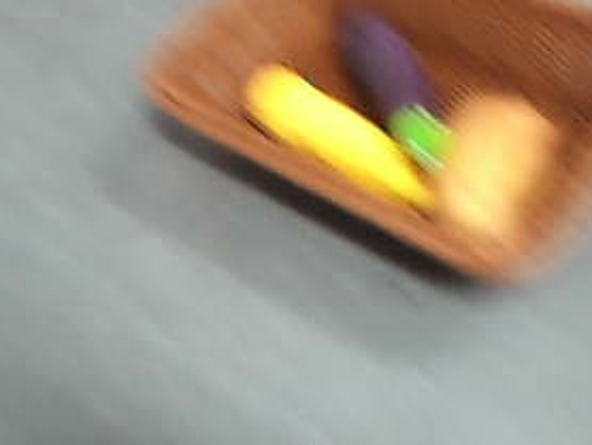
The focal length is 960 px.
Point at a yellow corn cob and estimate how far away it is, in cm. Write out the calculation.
Pixel: (305, 118)
Endpoints: (326, 163), (358, 113)
Size in the image = √((358 - 326)² + (163 - 113)²) = 59 px
True size ≈ 3.8 cm
Depth = focal length · true size / size in the image = 960 · 3.8 / 59 = 61.8 cm
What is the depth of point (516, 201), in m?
0.548
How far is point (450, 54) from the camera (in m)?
0.658
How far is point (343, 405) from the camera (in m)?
0.525
